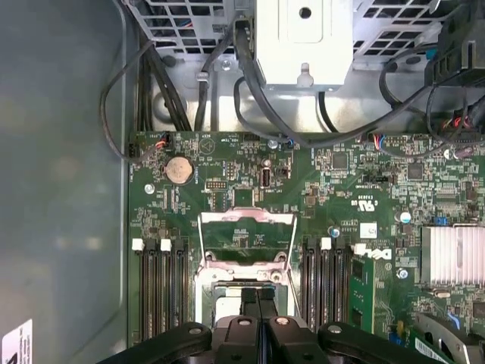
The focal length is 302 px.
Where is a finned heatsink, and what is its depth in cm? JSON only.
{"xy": [452, 254], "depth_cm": 21.8}
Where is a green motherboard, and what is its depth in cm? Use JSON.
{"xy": [363, 182], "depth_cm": 23.0}
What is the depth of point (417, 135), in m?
0.230
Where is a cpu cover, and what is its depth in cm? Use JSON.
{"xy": [247, 213], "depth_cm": 22.6}
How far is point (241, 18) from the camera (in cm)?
16.9
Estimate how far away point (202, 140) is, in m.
0.231
